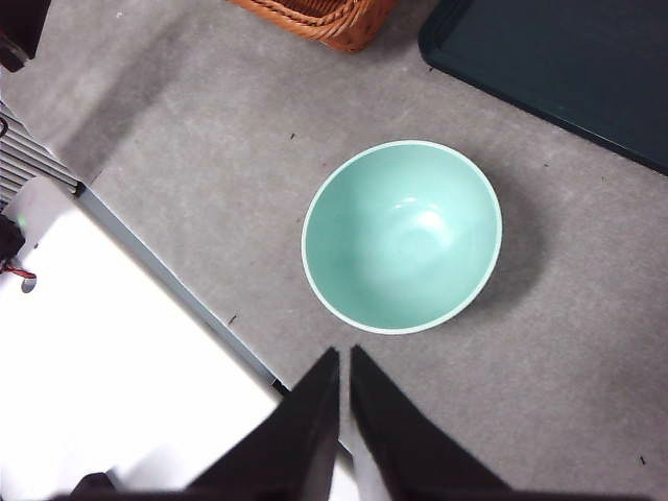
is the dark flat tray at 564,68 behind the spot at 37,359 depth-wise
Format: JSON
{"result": false}
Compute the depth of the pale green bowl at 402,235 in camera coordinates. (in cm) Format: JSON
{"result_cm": 33.0}
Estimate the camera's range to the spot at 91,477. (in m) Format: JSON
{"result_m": 0.355}
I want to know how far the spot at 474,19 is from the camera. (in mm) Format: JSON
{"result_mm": 363}
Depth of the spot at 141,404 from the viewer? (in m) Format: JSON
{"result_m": 0.367}
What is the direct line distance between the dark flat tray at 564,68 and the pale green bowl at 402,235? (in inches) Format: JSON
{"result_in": 6.3}
